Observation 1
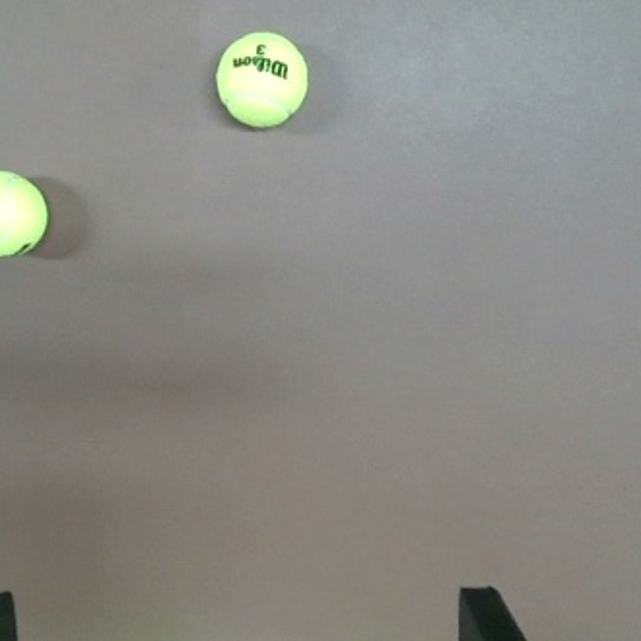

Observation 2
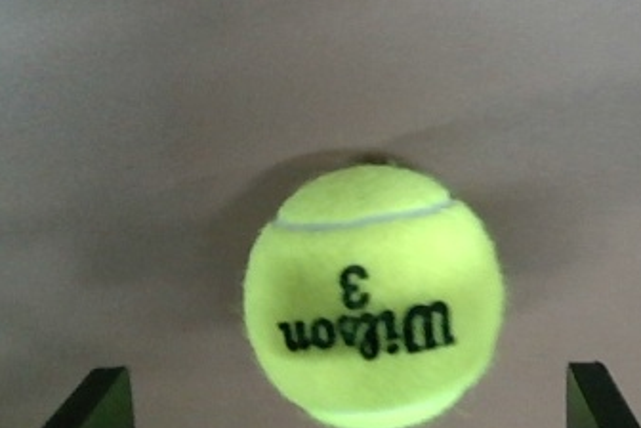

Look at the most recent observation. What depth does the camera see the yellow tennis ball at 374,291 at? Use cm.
about 17.1cm

